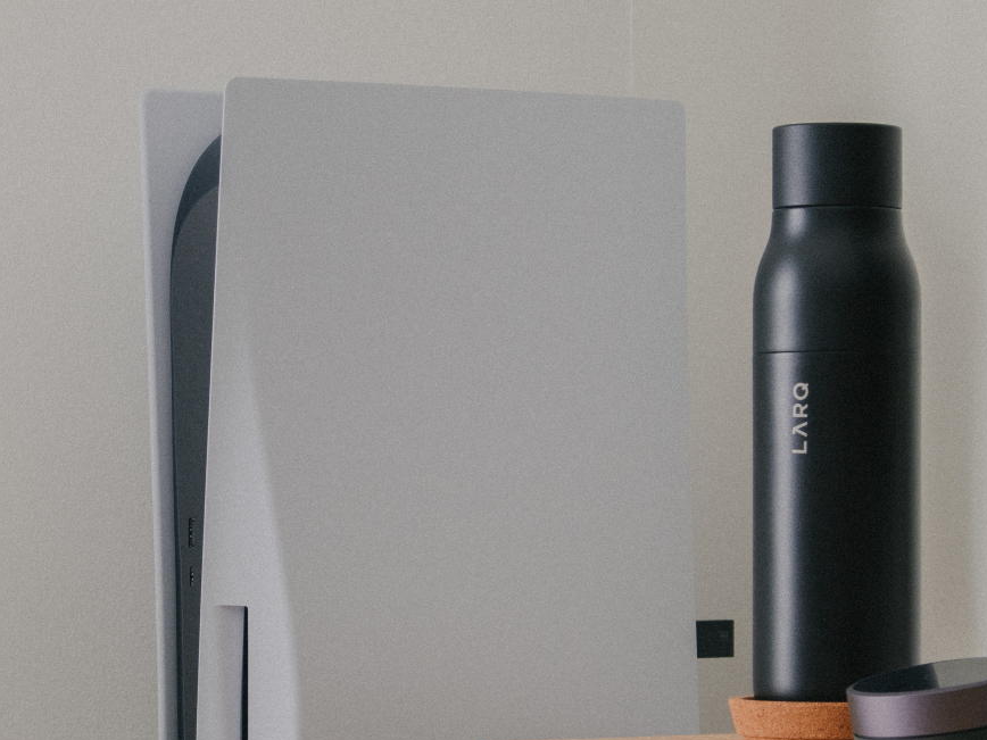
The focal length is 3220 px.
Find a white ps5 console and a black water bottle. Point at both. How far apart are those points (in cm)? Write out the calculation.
White ps5 console: at (401, 476), depth ~ 143.4 cm
Black water bottle: at (836, 417), depth ~ 134.0 cm
Offset across the image ~ 17.8 cm
Depth offset = 143.4 - 134.0 = 9.4 cm
Distance = sqrt(offset across the image**2 + depth offset**2) = sqrt(17.8**2 + 9.4**2) = 20.1 cm
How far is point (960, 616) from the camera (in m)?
1.590
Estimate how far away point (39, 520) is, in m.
1.603
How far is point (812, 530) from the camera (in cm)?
134.4
